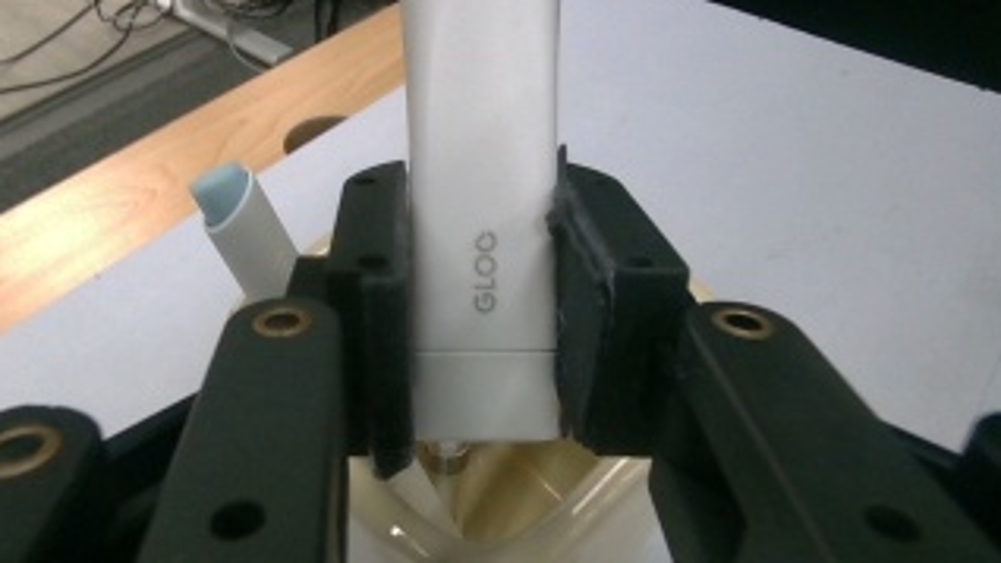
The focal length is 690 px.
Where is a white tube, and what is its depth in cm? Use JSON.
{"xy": [243, 228], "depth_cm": 11.9}
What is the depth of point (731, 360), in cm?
7.1
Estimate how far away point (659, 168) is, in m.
0.333
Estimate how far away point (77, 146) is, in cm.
143.4
